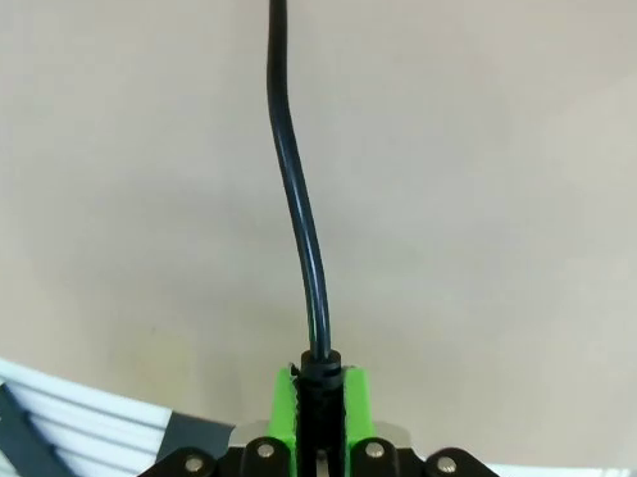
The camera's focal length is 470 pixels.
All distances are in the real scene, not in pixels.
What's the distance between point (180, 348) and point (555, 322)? 0.222 meters
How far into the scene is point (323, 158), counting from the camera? 0.240 meters
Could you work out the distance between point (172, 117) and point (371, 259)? 0.130 meters
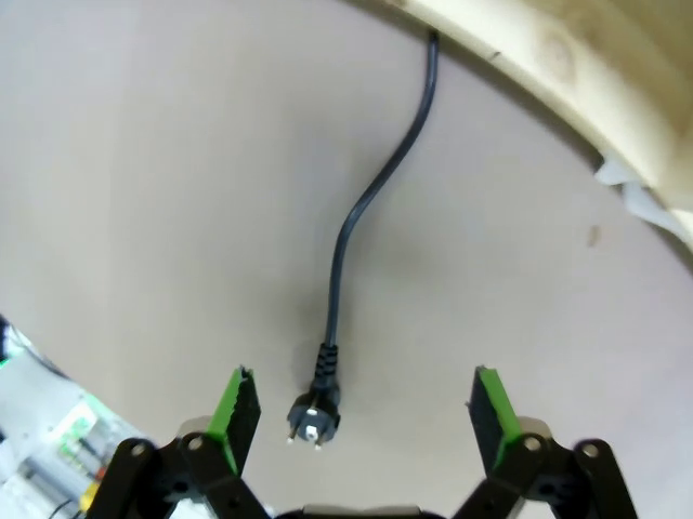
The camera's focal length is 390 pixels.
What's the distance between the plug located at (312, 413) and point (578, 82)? 0.256 meters
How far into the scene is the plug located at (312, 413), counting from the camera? 0.253 meters
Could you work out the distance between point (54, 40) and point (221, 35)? 0.174 meters
